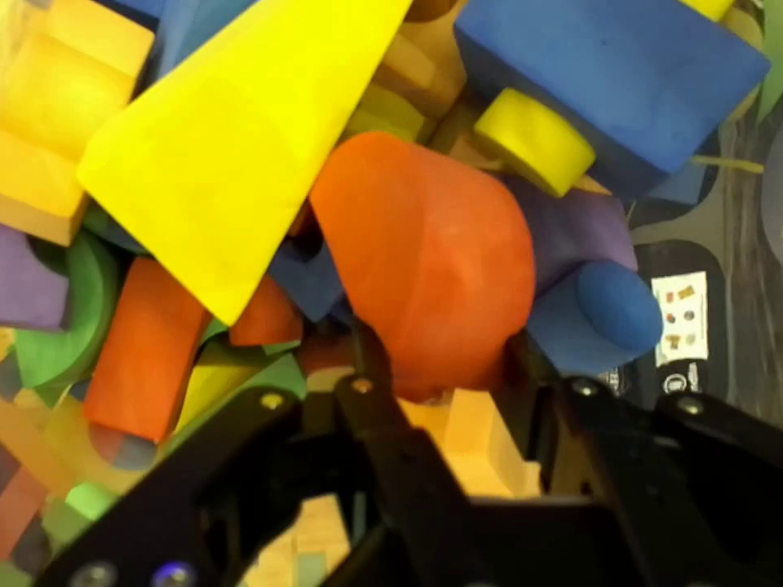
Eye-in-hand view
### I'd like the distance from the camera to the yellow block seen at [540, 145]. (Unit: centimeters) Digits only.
17.4

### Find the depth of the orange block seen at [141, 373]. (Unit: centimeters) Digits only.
25.4

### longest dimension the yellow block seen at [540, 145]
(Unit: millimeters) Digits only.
34

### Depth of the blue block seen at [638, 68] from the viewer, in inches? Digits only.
6.5

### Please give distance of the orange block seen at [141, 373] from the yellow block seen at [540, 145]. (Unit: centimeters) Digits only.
18.0

